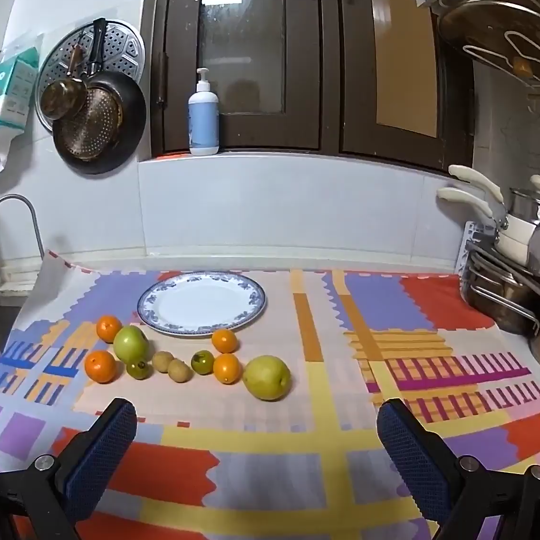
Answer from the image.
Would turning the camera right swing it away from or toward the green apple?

Away from.

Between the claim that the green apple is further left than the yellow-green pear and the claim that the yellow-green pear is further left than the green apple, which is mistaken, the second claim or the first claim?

The second claim.

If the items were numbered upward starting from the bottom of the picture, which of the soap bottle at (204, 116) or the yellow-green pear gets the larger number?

The soap bottle.

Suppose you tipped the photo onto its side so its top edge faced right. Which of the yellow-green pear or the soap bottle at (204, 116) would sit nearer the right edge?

The soap bottle.

